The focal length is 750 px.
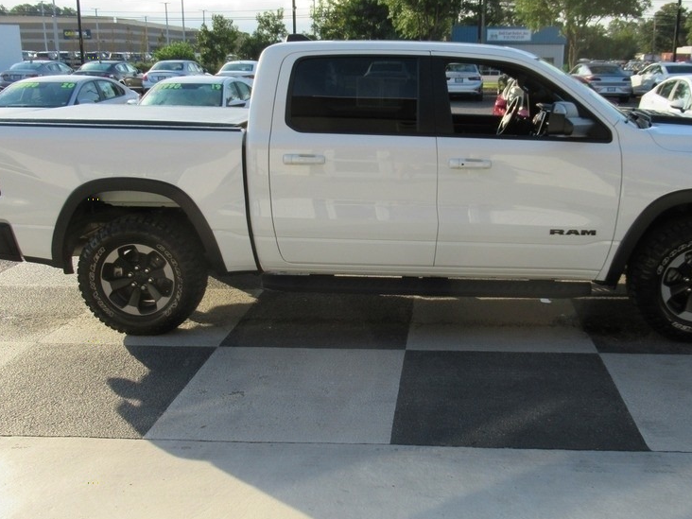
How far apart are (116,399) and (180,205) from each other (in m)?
1.33

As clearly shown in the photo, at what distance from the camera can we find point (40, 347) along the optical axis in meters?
5.36

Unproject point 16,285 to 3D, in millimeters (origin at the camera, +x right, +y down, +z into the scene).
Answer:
(-2918, 222, 6830)

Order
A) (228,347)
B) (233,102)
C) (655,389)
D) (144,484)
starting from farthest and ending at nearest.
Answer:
(233,102), (228,347), (655,389), (144,484)

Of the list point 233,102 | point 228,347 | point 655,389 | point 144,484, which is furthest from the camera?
point 233,102

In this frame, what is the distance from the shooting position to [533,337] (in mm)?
5337

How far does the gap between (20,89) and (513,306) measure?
33.1 feet

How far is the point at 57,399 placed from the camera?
15.0 feet

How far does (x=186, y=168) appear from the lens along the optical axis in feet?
16.4

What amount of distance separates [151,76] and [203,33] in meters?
18.2

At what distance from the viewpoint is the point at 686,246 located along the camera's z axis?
4852 mm

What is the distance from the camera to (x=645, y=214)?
4789 millimetres

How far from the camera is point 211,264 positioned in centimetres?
529

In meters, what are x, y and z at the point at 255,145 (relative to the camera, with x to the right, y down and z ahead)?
(-0.59, -0.75, 4.91)

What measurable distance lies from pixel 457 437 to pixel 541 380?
2.96 feet

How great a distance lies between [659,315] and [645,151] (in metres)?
1.13

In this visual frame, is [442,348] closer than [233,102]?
Yes

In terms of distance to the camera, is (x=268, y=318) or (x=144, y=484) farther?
(x=268, y=318)

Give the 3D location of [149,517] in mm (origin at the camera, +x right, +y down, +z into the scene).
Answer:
(-866, 1141, 3422)

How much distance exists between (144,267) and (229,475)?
2073 mm

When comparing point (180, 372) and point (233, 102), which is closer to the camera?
point (180, 372)

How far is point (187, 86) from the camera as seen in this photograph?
12.4 metres

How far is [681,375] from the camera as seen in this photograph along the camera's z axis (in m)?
4.63
